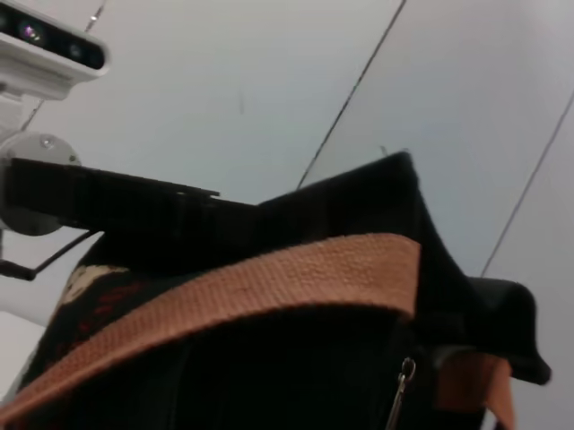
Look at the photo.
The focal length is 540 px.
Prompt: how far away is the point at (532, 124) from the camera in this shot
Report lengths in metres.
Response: 0.710 m

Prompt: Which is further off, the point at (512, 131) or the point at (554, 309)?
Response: The point at (512, 131)

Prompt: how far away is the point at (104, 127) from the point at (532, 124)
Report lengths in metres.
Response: 0.575 m

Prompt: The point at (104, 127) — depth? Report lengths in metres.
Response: 0.762 m

